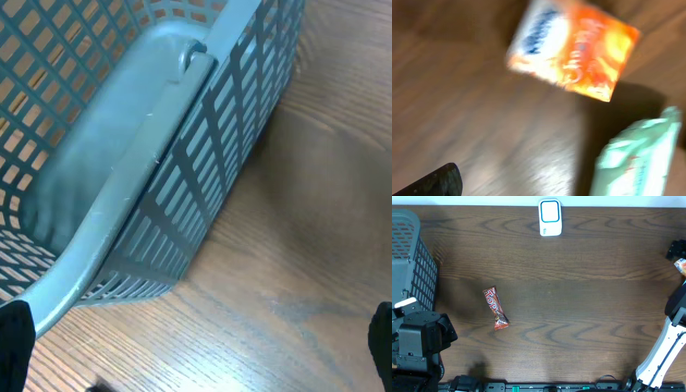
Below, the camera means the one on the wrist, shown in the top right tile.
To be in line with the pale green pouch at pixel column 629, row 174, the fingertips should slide 4.1 cm right.
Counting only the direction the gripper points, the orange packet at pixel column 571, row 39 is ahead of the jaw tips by 7.1 cm.
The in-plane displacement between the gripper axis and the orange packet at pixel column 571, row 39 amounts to 0.1 cm left and 4.2 cm up.
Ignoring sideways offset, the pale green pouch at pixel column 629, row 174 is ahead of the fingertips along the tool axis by 5.8 cm.
